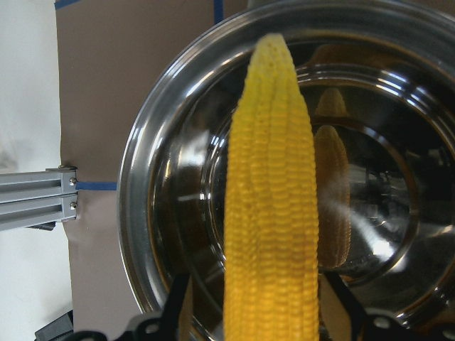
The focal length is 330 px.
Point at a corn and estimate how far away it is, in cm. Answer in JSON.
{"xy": [271, 209], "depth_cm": 14.1}
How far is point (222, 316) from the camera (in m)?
0.239
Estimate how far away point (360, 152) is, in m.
0.239
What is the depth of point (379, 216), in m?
0.239
